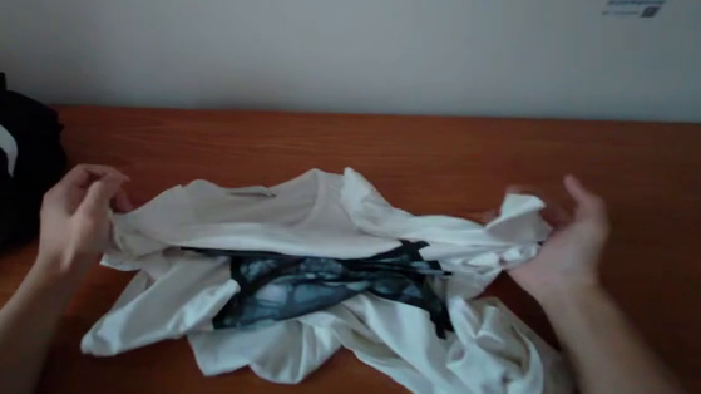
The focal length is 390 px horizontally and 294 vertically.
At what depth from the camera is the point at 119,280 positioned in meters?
0.357

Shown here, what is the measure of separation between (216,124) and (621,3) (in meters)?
0.690

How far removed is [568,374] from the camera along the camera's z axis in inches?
14.83

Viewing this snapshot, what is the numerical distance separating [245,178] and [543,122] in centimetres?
55.7

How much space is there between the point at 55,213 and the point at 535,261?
1.366 feet

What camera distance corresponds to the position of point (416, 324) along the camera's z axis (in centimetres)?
36.9

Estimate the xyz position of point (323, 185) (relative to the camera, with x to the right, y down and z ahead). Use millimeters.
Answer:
(-37, -20, 517)

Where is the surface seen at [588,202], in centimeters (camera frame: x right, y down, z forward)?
(19.1, -0.1, 39.6)

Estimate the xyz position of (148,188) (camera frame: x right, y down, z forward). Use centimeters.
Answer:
(-25.6, -0.9, 46.9)

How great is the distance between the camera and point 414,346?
0.357m

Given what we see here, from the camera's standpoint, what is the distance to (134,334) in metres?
0.305

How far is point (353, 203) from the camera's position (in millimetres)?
482

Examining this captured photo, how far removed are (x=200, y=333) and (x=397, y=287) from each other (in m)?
0.170

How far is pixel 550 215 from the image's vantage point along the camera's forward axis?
0.416m

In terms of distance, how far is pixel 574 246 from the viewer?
0.389 metres

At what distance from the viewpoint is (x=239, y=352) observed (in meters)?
0.332
